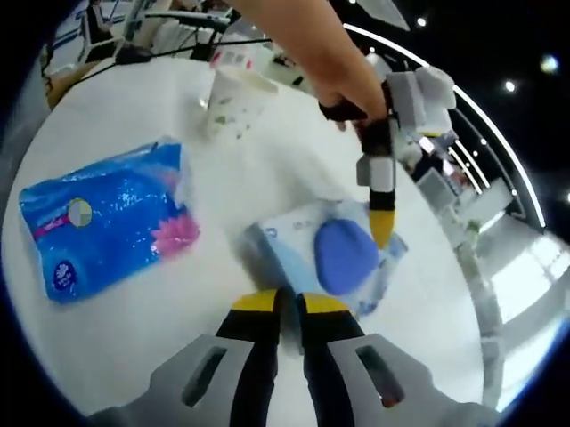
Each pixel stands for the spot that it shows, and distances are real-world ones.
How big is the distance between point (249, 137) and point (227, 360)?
0.243 metres

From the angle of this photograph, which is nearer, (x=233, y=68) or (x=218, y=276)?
(x=218, y=276)

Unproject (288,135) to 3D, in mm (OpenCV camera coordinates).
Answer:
(-1, -125, 299)

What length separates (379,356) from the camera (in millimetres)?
46

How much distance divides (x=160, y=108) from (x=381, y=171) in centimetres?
27.4

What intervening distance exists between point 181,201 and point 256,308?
87 mm

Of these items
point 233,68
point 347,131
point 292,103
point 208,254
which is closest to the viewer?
point 208,254

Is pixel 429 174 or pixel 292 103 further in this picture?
pixel 429 174

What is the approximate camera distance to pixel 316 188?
0.806 ft

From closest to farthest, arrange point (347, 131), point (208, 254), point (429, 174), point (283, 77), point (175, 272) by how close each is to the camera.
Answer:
point (175, 272), point (208, 254), point (347, 131), point (429, 174), point (283, 77)

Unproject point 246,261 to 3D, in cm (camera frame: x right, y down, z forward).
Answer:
(-3.2, 3.9, 13.5)

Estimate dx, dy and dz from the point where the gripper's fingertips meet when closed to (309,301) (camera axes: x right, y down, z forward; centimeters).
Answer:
(0.0, -0.6, -3.3)

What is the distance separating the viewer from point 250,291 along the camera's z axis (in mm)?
123

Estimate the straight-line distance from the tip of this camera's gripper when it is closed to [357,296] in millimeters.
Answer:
72

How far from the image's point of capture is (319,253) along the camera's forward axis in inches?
6.58

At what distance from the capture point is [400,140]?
73.10 inches

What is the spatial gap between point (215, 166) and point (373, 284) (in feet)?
0.690

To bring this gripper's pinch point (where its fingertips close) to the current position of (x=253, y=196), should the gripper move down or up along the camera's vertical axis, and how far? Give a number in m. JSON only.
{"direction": "up", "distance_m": 0.069}

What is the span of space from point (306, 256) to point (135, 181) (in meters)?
0.144

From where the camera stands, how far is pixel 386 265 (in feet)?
0.698

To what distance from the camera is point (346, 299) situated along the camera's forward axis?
153 millimetres

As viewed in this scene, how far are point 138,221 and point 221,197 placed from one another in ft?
0.254

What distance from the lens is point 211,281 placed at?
11.3cm

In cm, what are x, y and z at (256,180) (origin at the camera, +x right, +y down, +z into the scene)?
(-3.4, -3.1, 19.3)

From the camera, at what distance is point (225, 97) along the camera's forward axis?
0.478ft

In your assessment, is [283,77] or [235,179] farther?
[283,77]

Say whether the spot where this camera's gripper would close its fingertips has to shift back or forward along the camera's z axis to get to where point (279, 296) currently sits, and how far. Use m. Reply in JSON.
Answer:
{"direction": "back", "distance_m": 0.019}
